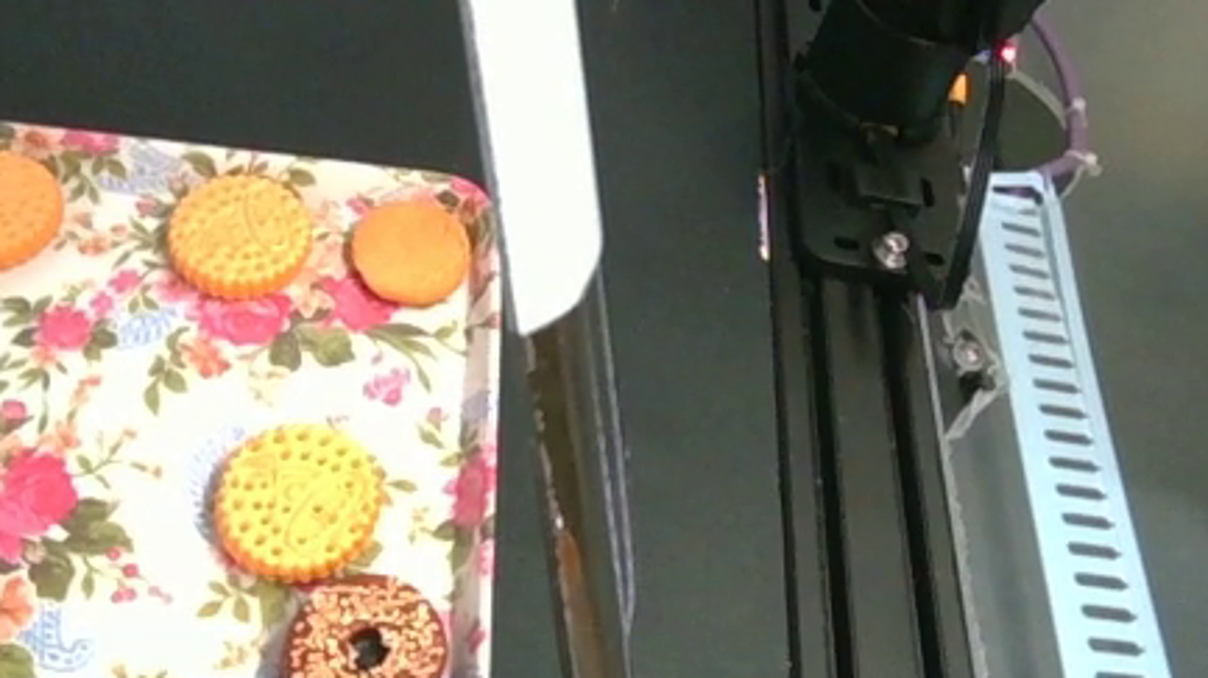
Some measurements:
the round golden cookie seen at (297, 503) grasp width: 0.047m.
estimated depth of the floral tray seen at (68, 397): 0.366m.
